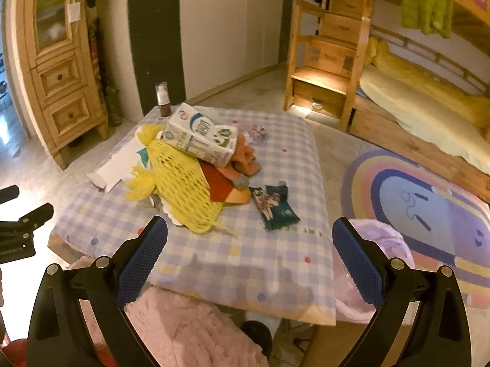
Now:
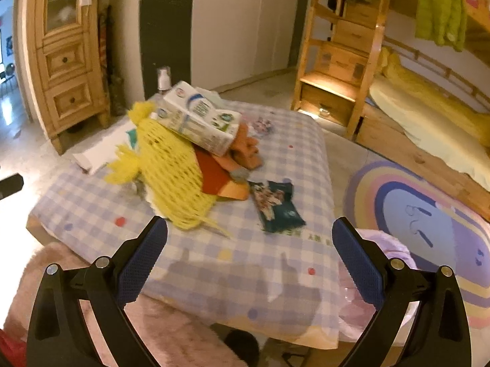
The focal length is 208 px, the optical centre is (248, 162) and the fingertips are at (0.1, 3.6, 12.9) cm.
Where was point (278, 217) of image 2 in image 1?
[276, 216]
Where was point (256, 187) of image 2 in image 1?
[255, 192]
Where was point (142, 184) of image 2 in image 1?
[158, 197]
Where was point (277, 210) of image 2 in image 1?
[275, 211]
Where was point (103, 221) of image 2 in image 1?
[126, 233]
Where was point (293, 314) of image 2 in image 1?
[294, 296]
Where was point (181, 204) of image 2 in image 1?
[194, 213]
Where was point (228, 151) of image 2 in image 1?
[229, 162]
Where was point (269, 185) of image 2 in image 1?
[267, 190]
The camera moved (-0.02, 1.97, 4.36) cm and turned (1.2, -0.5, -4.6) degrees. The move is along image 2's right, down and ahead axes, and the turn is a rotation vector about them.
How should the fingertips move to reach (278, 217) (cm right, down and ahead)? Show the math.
Same point in image 1: (276, 216)
Lens distortion: small
Without the rotation = (276, 216) rotated by (-1.2, 0.5, 4.6) degrees = (273, 223)
Disparity in y = 223 − 217 = 6 px, too small to triangulate
Depth ≈ 23.3 cm
Right of the camera = (x − centre x) × depth / focal length = (278 − 248) × 23.3 / 208 = 3.4 cm
Down from the camera = (y − centre y) × depth / focal length = (217 − 162) × 23.3 / 208 = 6.2 cm
From the fingertips = (right, down, depth) − fingertips = (3.4, 6.2, 23.3) − (0.1, 3.6, 12.9) = (3.3, 2.6, 10.4) cm
Between the fingers? no
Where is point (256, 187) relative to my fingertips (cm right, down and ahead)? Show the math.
Same point in image 1: (255, 192)
Lens distortion: small
Without the rotation = (255, 192) rotated by (-1.2, 0.5, 4.6) degrees = (254, 197)
Disparity in y = 197 − 187 = 10 px
Pixels from centre = 197 − 162 = 35 px
Depth = (focal length × move down − pixels from centre × move ahead) / disparity = (208 × 1.97 − 35 × 4.36) / 10 = (409.76 − 152.6) / 10 = 257.16 / 10 = 25.7 cm
Right of the camera = (x − centre x) × depth / focal length = (256 − 248) × 25.7 / 208 = 1.0 cm
Down from the camera = (y − centre y) × depth / focal length = (187 − 162) × 25.7 / 208 = 3.1 cm
From the fingertips = (right, down, depth) − fingertips = (1.0, 3.1, 25.7) − (0.1, 3.6, 12.9) = (0.9, -0.5, 12.8) cm
Between the fingers? no
